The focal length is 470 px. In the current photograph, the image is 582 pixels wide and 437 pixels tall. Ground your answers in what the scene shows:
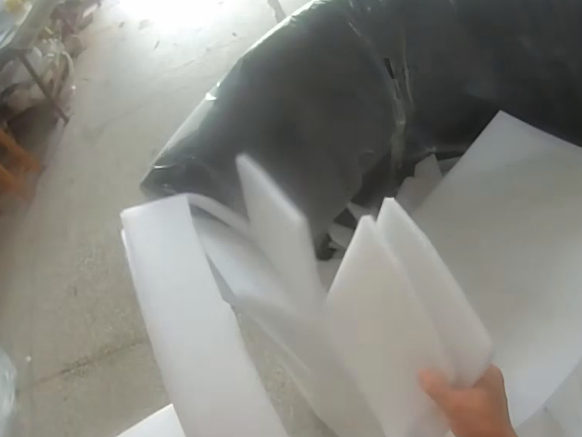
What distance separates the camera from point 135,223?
0.658m

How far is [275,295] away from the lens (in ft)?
2.070

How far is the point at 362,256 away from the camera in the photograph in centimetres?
50.7

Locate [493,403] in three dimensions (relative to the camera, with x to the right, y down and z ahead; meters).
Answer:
(0.192, 0.173, 0.394)

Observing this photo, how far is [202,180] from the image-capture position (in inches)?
29.17

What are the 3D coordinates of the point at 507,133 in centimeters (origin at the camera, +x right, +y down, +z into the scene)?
(47.8, -21.0, 98.3)

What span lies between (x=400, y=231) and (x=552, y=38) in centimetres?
73.0

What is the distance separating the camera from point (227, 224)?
734mm

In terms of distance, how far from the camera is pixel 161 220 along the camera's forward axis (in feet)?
2.172

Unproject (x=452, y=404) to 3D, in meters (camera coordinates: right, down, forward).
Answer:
(0.150, 0.172, 0.398)

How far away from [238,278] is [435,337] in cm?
29.3

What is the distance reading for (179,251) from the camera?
25.08 inches

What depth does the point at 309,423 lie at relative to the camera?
1.395 meters

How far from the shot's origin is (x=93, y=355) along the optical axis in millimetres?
1803
